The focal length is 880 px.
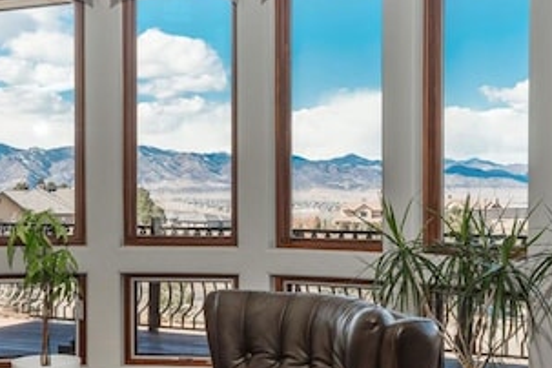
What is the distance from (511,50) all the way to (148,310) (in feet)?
8.79

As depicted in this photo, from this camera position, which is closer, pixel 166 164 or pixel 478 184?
pixel 478 184

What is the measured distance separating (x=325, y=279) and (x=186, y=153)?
1.17m

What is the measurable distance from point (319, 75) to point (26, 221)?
6.05 ft

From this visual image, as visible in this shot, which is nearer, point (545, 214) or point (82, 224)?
point (545, 214)

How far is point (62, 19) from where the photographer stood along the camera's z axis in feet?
17.9

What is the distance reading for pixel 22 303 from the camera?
213 inches

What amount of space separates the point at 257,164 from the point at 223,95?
52cm

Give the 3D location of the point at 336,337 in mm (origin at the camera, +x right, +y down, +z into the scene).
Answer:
(164, 420, 2394)

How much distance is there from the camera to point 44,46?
5.45 metres

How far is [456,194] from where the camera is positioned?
181 inches

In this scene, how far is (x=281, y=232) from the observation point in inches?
206

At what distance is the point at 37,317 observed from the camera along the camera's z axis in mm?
5408

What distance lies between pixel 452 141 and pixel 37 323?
109 inches

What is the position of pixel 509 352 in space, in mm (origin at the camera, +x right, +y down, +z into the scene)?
(1146, 829, 4312)

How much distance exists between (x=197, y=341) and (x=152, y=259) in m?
0.59

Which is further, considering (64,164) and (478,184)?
(64,164)

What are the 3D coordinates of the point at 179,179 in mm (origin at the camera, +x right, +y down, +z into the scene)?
(-594, -27, 5430)

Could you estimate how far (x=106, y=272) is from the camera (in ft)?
17.6

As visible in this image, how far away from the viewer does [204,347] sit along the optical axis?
5380mm

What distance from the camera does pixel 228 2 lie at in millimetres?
5346
